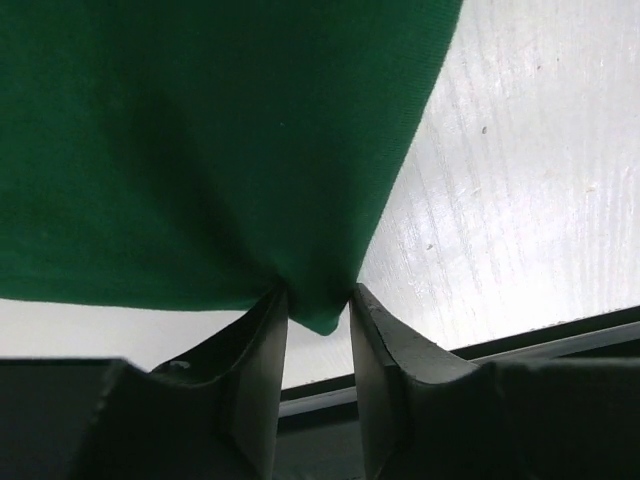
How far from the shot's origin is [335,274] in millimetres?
137

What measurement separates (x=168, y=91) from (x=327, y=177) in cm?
4.7

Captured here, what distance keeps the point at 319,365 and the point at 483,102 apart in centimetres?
12.8

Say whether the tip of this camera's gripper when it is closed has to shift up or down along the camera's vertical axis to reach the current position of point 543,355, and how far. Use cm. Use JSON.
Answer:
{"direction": "down", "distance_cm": 3.4}

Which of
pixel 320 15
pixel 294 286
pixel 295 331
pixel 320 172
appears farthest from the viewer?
pixel 295 331

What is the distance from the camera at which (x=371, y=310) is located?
0.11 metres

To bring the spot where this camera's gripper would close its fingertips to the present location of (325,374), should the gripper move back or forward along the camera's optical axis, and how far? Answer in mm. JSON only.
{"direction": "forward", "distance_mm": 36}

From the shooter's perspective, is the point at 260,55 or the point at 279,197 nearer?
the point at 260,55

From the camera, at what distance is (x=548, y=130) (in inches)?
4.43

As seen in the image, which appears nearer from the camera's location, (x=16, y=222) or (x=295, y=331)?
(x=16, y=222)

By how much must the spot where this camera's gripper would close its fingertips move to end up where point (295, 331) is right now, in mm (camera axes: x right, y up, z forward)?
(-10, -19, 16)

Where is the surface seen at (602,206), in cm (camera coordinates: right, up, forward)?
(9.3, 1.3, 12.9)

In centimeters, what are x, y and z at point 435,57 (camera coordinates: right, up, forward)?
(2.8, 4.7, 9.6)

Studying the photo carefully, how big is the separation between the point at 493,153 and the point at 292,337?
106 millimetres

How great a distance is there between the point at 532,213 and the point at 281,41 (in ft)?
0.32

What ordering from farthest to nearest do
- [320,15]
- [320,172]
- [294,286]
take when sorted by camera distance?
[294,286], [320,172], [320,15]

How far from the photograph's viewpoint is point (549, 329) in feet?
0.56

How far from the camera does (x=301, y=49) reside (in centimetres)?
9.1

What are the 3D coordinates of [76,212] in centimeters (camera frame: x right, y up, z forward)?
(-7.4, 1.0, 11.7)

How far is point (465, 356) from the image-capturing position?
181 mm

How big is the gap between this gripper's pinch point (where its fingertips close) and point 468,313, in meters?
0.06

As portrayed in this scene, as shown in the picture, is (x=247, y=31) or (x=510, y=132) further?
(x=510, y=132)

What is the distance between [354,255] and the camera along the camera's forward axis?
133 millimetres

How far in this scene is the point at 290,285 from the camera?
0.14m

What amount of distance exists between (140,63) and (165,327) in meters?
0.10

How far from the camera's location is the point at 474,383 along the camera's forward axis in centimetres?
3.5
